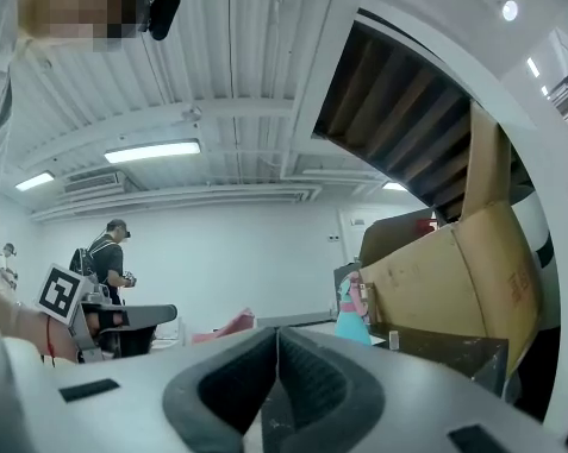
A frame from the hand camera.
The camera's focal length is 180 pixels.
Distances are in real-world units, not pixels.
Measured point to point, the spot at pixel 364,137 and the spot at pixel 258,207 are 1.9 metres apart.
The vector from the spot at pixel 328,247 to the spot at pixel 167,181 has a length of 3.0 metres.
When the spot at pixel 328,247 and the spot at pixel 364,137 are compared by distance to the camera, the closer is the spot at pixel 364,137.
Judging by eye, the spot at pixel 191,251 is 2.6 metres from the camera.
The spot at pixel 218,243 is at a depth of 2.7 metres.
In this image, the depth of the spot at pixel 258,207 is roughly 3.1 metres.
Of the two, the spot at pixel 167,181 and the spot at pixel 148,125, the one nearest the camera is the spot at pixel 148,125.
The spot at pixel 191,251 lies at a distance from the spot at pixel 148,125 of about 1.9 metres.
